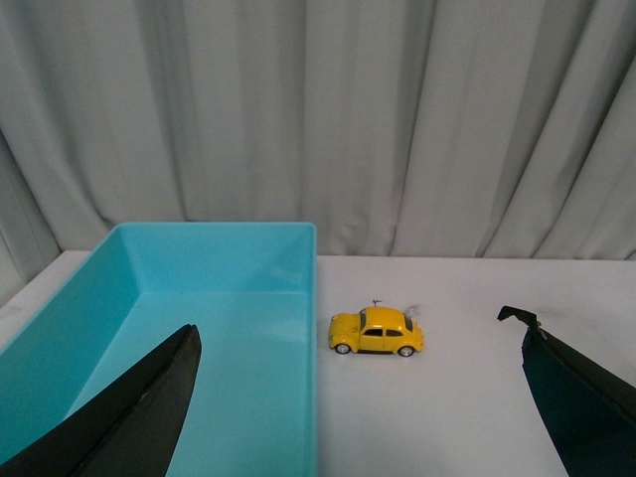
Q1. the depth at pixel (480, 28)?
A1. 40.8 cm.

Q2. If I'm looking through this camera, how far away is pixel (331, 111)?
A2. 46.7 cm.

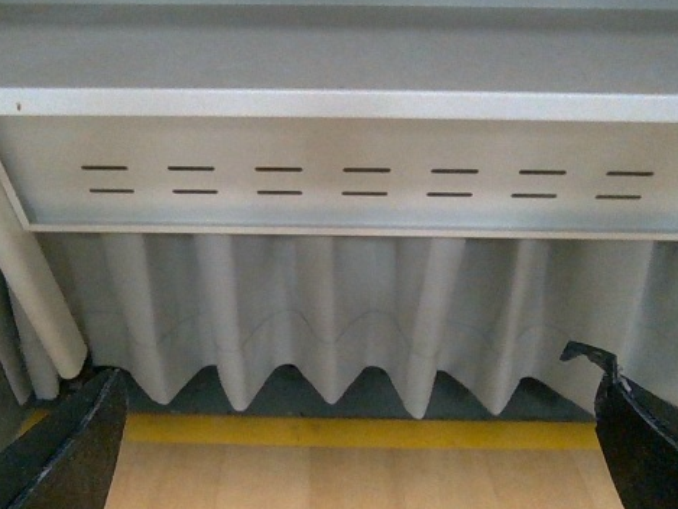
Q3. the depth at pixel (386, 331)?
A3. 78.4 cm.

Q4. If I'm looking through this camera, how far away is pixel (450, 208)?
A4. 59.3 cm.

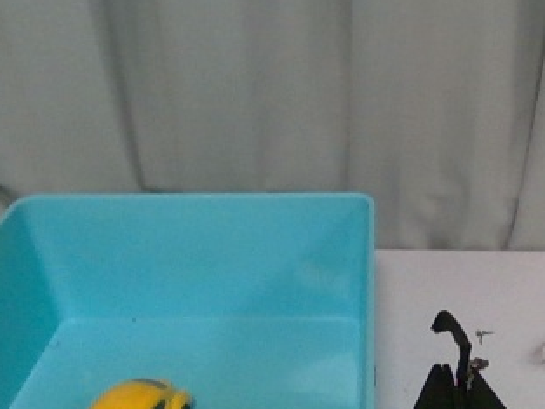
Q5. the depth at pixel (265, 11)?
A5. 47.6 cm.

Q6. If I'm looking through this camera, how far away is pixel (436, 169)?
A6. 52.9 cm.

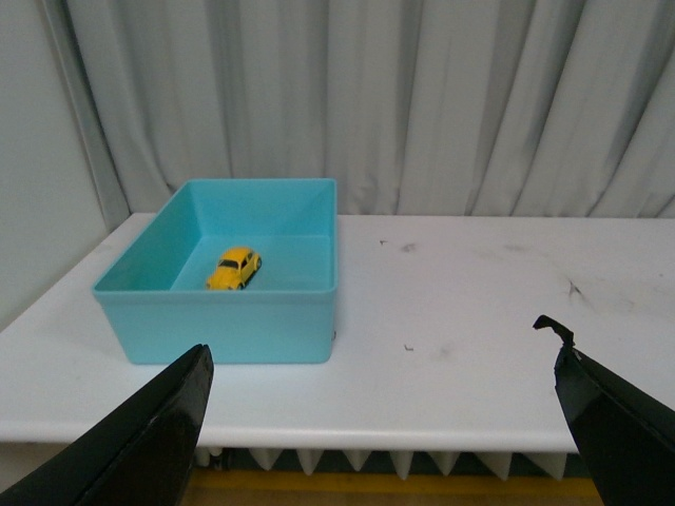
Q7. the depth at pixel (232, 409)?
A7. 40.3 cm.

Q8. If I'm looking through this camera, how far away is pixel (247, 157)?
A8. 68.5 cm.

